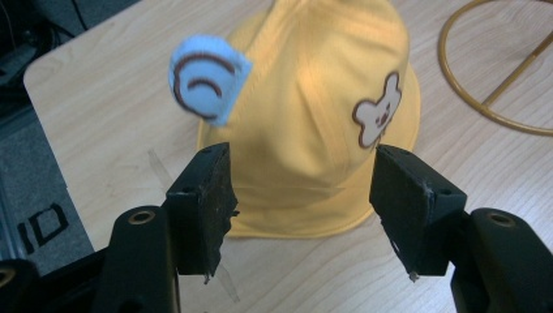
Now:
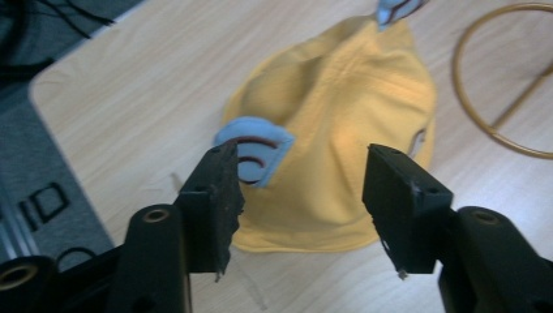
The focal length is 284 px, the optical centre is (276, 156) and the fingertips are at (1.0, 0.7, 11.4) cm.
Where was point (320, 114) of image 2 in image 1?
[279, 40]
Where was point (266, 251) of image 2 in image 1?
[240, 236]
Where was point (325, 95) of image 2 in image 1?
[284, 21]
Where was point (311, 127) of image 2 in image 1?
[269, 52]
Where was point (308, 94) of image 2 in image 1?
[266, 19]
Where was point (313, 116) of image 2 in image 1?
[272, 41]
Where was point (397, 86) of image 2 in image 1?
[365, 26]
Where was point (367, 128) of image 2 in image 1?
[336, 69]
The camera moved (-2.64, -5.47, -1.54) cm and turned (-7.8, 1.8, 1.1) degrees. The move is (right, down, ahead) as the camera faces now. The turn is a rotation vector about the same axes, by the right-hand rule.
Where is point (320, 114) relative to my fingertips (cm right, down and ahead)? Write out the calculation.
Same point in image 1: (279, 40)
Lens distortion: small
With the camera's turn undone = (279, 40) rotated by (7.8, -1.8, -1.1) degrees = (267, -8)
Shift in y = -8 - 114 = -122 px
Pixels from centre = -8 - 156 = -164 px
Depth = (focal length * move down - pixels from centre * move ahead) / shift = (284 * (-5.47) - (-164) * (-1.54)) / (-122) = (-1553.48 - 252.56) / (-122) = -1806.04 / (-122) = 14.8 cm
Right of the camera = (x - centre x) * depth / focal length = (320 - 276) * 14.8 / 284 = 2.3 cm
Down from the camera = (y - centre y) * depth / focal length = (114 - 156) * 14.8 / 284 = -2.2 cm
From the fingertips = (right, down, depth) - fingertips = (2.3, -2.2, 14.8) - (1.0, 0.7, 11.4) = (1.3, -2.9, 3.4) cm
If I closed now, would that point be between the fingertips? no
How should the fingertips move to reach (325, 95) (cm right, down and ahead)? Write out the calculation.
Same point in image 1: (284, 21)
Lens distortion: small
With the camera's turn undone = (284, 21) rotated by (7.8, -1.8, -1.1) degrees = (272, -30)
Shift in y = -30 - 95 = -125 px
Pixels from centre = -30 - 156 = -186 px
Depth = (focal length * move down - pixels from centre * move ahead) / shift = (284 * (-5.47) - (-186) * (-1.54)) / (-125) = (-1553.48 - 286.44) / (-125) = -1839.92 / (-125) = 14.7 cm
Right of the camera = (x - centre x) * depth / focal length = (325 - 276) * 14.7 / 284 = 2.5 cm
Down from the camera = (y - centre y) * depth / focal length = (95 - 156) * 14.7 / 284 = -3.2 cm
From the fingertips = (right, down, depth) - fingertips = (2.5, -3.2, 14.7) - (1.0, 0.7, 11.4) = (1.5, -3.9, 3.3) cm
If I closed now, would that point be between the fingertips? no
